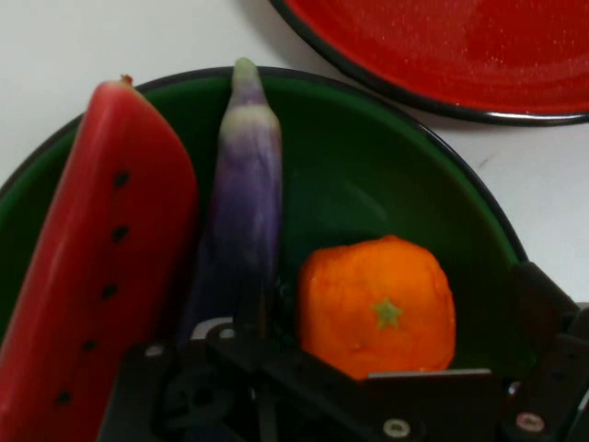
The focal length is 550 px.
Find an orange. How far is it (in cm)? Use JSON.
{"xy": [377, 298], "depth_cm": 17.2}
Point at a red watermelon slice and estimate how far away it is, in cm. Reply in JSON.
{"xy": [102, 259], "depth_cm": 15.9}
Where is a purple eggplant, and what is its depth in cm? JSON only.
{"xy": [244, 203], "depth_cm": 18.9}
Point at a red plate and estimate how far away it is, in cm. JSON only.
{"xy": [460, 47], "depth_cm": 23.3}
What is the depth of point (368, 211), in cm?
22.5
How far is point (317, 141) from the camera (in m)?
0.221
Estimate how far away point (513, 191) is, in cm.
22.5
